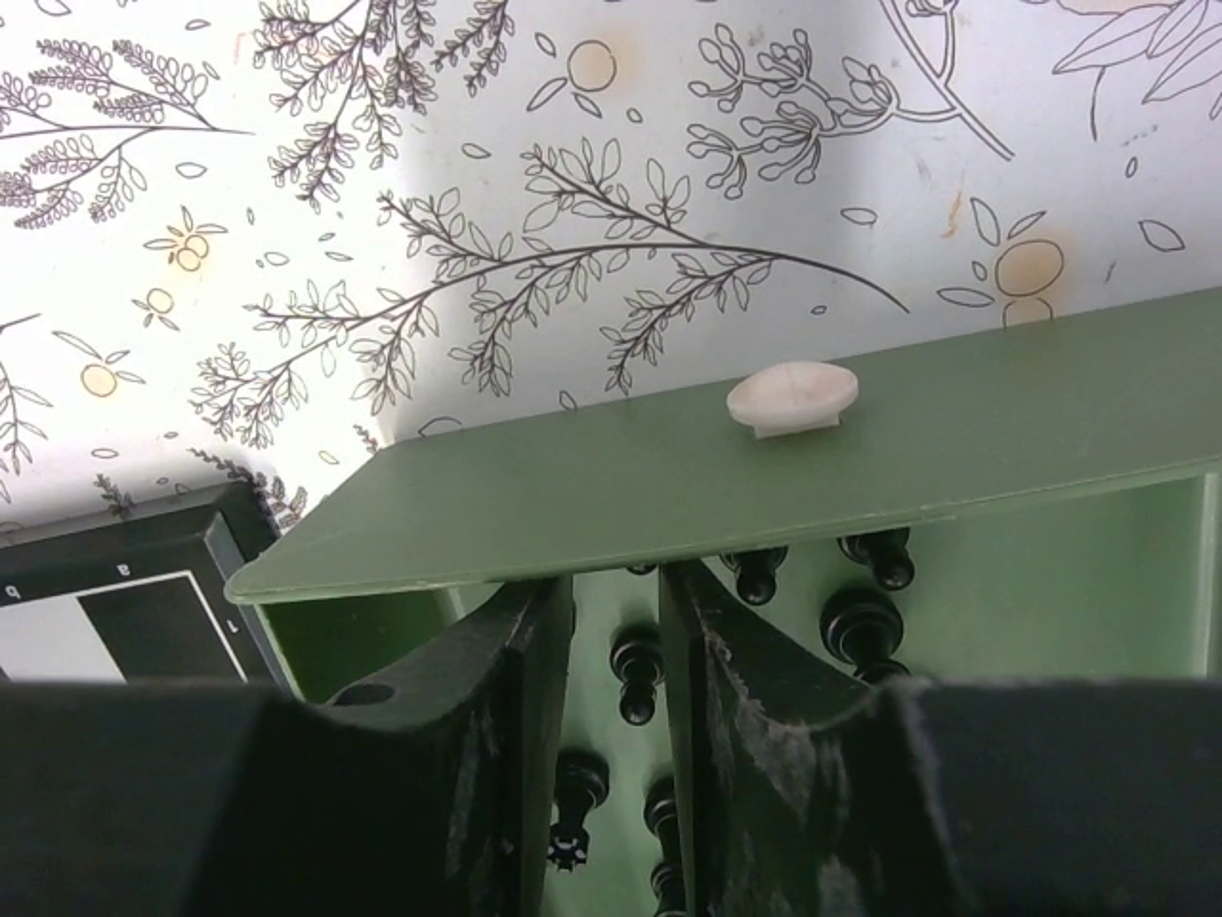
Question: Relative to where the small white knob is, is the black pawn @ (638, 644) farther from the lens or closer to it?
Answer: farther

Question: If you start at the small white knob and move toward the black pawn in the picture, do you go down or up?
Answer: down

